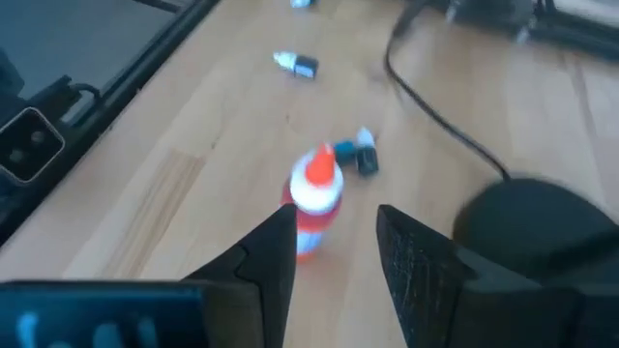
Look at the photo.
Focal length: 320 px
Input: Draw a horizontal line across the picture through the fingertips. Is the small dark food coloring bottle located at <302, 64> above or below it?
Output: Above.
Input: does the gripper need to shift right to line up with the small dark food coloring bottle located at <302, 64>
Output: No.
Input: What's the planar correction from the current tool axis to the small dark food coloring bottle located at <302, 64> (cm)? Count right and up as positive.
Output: (-1.8, 4.6)
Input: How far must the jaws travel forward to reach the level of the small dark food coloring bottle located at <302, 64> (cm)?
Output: 25.9
